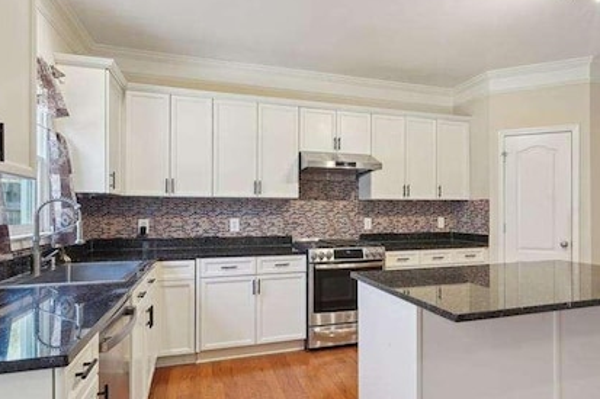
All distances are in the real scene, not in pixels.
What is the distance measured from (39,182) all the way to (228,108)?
1.56 m

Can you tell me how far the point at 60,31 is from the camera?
2.88m

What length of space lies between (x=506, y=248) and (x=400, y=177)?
51.2 inches

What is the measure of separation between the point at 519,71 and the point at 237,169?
2.91 m

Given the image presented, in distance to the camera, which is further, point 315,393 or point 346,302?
point 346,302

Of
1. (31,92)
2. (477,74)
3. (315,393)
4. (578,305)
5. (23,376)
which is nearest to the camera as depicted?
(23,376)

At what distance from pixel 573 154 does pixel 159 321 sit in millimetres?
3921

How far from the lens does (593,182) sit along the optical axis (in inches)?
137

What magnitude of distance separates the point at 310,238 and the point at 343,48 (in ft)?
5.99

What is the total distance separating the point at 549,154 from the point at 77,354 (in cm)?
406

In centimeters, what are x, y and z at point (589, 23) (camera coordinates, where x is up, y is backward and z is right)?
(134, -286, 221)

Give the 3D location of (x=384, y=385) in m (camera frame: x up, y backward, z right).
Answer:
(-0.89, -1.84, 0.41)

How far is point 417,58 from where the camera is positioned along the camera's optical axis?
361 cm

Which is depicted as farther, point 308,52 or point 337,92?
point 337,92

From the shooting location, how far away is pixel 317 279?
343cm

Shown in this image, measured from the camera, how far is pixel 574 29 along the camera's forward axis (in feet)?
9.71

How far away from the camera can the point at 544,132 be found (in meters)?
3.70

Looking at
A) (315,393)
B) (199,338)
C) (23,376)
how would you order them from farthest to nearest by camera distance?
(199,338), (315,393), (23,376)

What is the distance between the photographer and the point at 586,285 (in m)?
1.72

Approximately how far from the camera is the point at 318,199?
408 cm

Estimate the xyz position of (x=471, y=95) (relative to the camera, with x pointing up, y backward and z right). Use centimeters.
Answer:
(115, -423, 190)

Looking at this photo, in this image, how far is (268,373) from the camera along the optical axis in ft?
9.92

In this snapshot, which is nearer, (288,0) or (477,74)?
(288,0)
